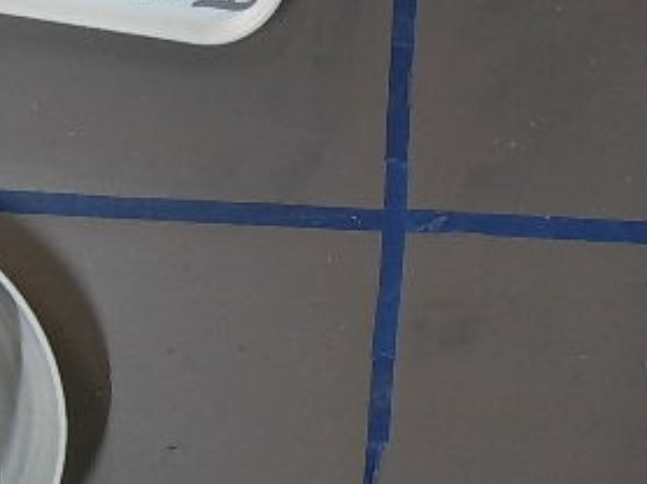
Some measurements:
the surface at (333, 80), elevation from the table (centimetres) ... 0.0
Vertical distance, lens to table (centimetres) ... 47.0
